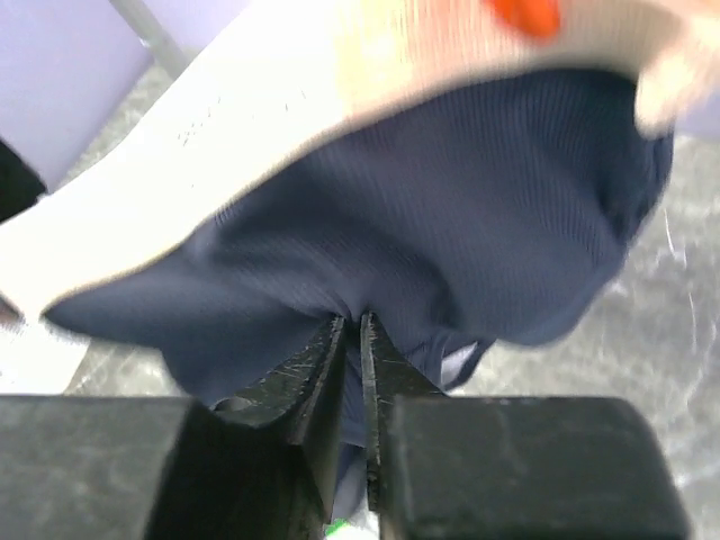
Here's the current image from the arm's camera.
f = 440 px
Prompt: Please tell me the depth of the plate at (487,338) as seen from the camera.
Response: I'd need a view that shows the plate, and this one doesn't.

